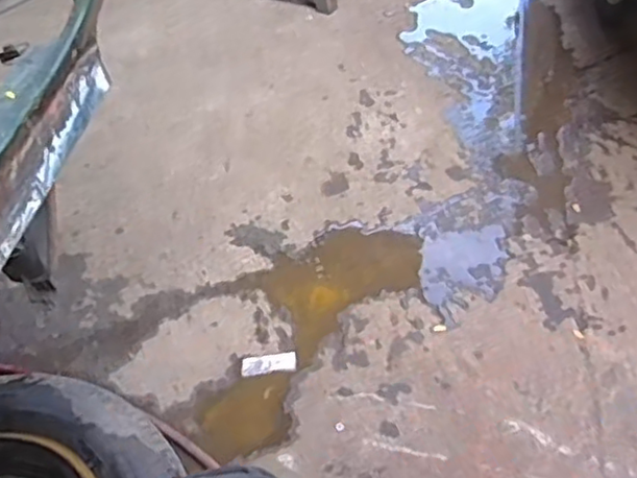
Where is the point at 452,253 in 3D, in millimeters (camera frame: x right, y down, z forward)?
(255, 27, 1301)

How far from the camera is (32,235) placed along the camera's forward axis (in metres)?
0.72

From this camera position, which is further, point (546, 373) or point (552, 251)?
point (552, 251)

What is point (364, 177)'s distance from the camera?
143.4 centimetres

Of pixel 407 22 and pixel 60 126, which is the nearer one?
pixel 60 126

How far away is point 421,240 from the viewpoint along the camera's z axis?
1318mm

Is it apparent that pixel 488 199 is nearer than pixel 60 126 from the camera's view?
No

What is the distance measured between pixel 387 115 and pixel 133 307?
2.410 ft

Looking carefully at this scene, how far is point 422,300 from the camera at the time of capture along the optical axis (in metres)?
1.22

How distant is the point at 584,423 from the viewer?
3.380 feet

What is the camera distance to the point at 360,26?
75.02 inches

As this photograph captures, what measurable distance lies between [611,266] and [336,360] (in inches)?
20.80

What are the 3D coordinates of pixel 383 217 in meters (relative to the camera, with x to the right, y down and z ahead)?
(0.129, -0.043, 1.367)

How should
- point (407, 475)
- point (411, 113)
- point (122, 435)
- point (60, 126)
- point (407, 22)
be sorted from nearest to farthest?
point (60, 126) < point (122, 435) < point (407, 475) < point (411, 113) < point (407, 22)

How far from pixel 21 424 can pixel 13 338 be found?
324mm

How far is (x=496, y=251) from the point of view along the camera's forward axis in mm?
1291

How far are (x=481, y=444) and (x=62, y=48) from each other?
2.525ft

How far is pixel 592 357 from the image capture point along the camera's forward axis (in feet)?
3.63

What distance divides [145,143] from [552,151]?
905mm

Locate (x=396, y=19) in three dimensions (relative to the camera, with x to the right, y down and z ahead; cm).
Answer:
(22.1, -61.9, 193.9)

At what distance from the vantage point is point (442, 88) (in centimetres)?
166.4

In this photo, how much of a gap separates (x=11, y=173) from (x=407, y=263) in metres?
0.84

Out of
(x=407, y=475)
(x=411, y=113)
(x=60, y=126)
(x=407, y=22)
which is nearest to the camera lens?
(x=60, y=126)
